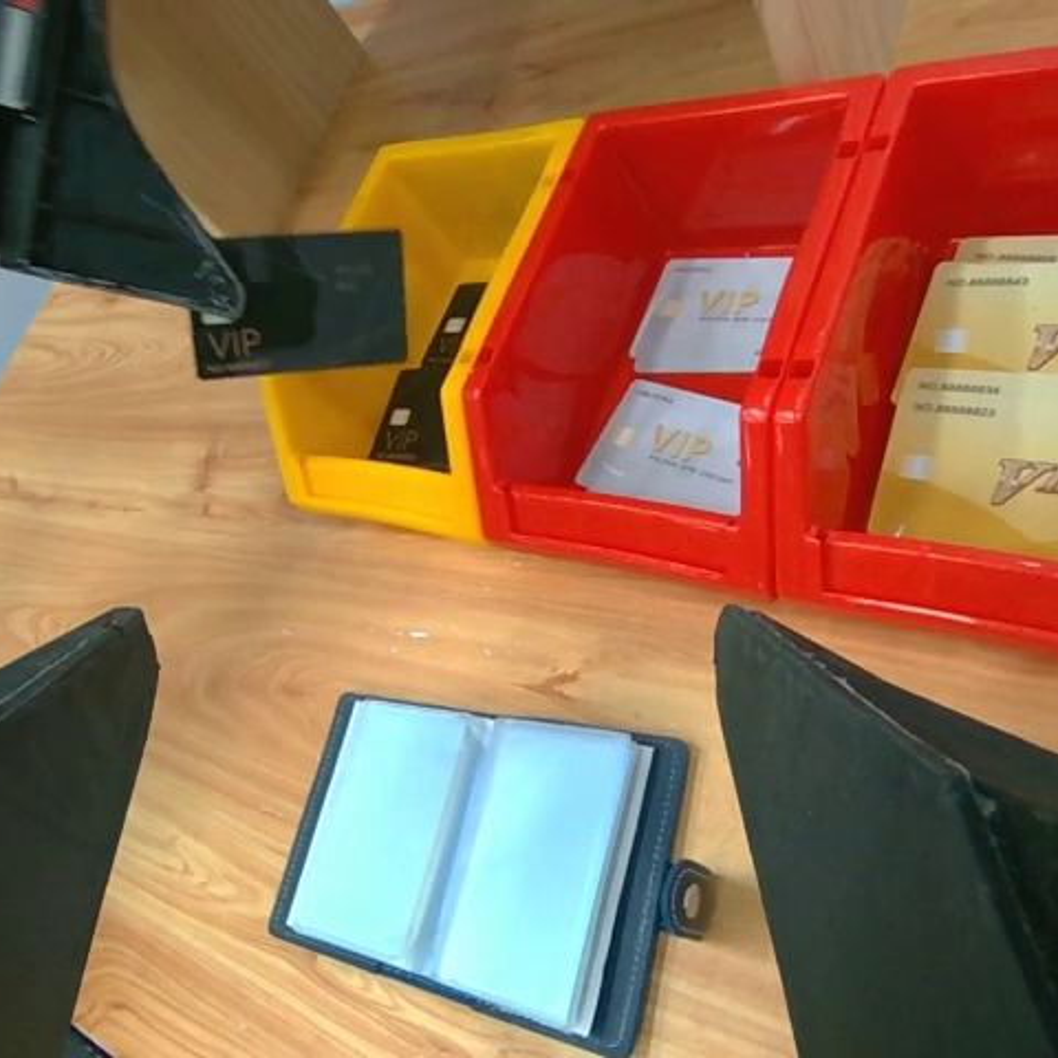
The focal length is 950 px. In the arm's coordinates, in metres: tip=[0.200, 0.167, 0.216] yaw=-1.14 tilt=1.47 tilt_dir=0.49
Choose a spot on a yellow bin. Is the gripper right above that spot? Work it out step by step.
Yellow bin: at (457, 188)
Where the gripper would land: (762, 889)
Error right in the picture ≈ -0.070 m
Error up in the picture ≈ 0.324 m
Picture right, in the arm's axes = (cos(yaw), sin(yaw)) = (cos(-1.14), sin(-1.14)) = (0.418, -0.909)
Picture up, in the arm's axes = (-sin(yaw), cos(yaw)) = (0.909, 0.418)
Move = error right × picture right + error up × picture up = -0.070 × (0.418, -0.909) + 0.324 × (0.909, 0.418) = (0.265, 0.199) m
New position = tip + move = (0.200, 0.167) + (0.265, 0.199) = (0.465, 0.366) m
Length of the move = √(0.265² + 0.199²) = 0.331 m
Lined up (within 0.02 m)? 0.331 ≥ 0.02, so no
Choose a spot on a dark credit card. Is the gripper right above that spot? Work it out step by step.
Dark credit card: at (327, 314)
Where the gripper would land: (762, 889)
Error right in the picture ≈ -0.102 m
Error up in the picture ≈ 0.211 m
Picture right, in the arm's axes = (cos(yaw), sin(yaw)) = (cos(-1.14), sin(-1.14)) = (0.418, -0.909)
Picture up, in the arm's axes = (-sin(yaw), cos(yaw)) = (0.909, 0.418)
Move = error right × picture right + error up × picture up = -0.102 × (0.418, -0.909) + 0.211 × (0.909, 0.418) = (0.149, 0.181) m
New position = tip + move = (0.200, 0.167) + (0.149, 0.181) = (0.349, 0.348) m
Length of the move = √(0.149² + 0.181²) = 0.234 m
Lined up (within 0.02 m)? 0.234 ≥ 0.02, so no
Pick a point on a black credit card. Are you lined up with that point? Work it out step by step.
Black credit card: at (411, 435)
Where the gripper would land: (762, 889)
Error right in the picture ≈ -0.126 m
Error up in the picture ≈ 0.225 m
Picture right, in the arm's axes = (cos(yaw), sin(yaw)) = (cos(-1.14), sin(-1.14)) = (0.418, -0.909)
Picture up, in the arm's axes = (-sin(yaw), cos(yaw)) = (0.909, 0.418)
Move = error right × picture right + error up × picture up = -0.126 × (0.418, -0.909) + 0.225 × (0.909, 0.418) = (0.152, 0.209) m
New position = tip + move = (0.200, 0.167) + (0.152, 0.209) = (0.352, 0.376) m
Length of the move = √(0.152² + 0.209²) = 0.258 m
Lined up (within 0.02 m)? 0.258 ≥ 0.02, so no
